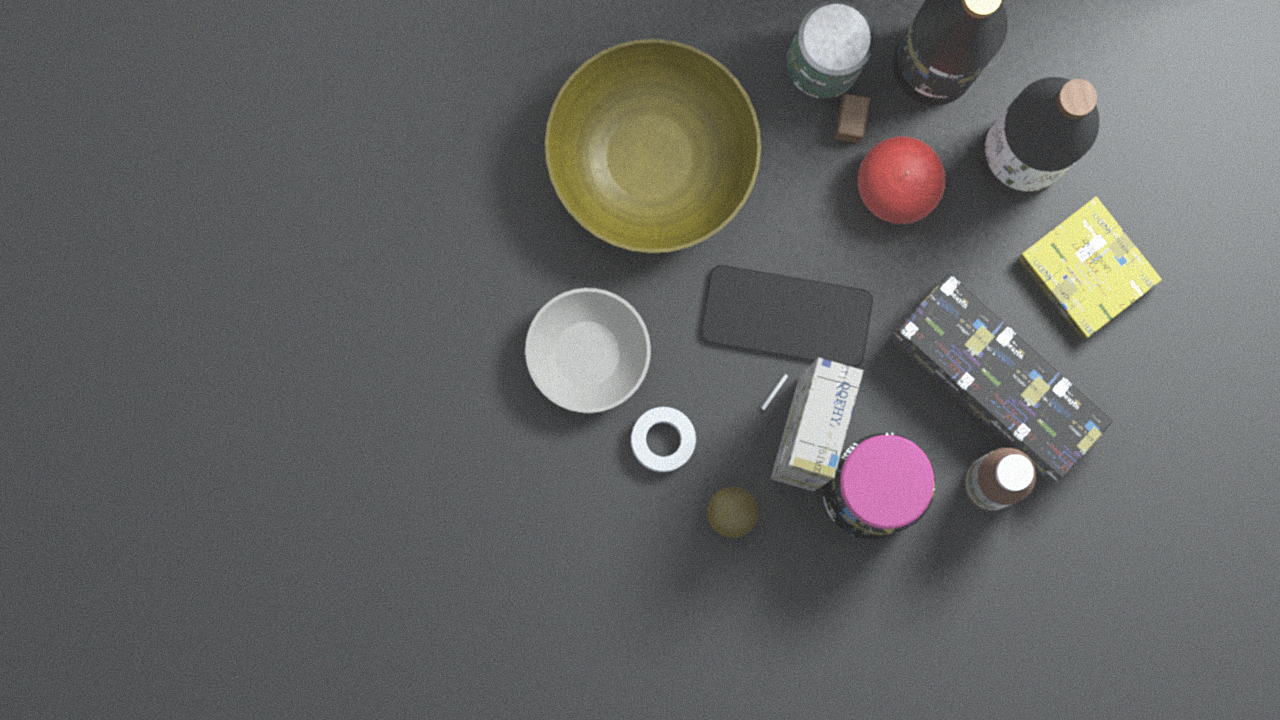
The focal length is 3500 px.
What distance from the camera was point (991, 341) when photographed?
3064mm

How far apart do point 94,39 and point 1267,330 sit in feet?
3.551

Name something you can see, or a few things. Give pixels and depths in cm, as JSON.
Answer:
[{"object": "box", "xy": [1089, 268], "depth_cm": 311.5}, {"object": "bottle", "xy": [1040, 136], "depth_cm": 293.6}]

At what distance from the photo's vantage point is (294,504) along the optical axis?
3089mm

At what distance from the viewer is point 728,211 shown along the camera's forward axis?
308.8 cm

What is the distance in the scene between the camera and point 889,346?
10.265 feet

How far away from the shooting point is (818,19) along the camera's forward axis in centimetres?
303.1

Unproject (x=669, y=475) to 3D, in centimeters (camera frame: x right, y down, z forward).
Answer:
(2.6, 10.3, 310.8)

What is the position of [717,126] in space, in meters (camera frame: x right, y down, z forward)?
(0.069, -0.208, 3.125)

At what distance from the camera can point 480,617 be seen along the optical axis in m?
3.087

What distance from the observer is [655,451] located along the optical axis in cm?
310.9

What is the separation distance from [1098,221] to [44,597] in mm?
989

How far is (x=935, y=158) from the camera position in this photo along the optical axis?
3091mm

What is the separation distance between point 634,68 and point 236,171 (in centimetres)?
36.6

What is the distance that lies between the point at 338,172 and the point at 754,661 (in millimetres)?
571
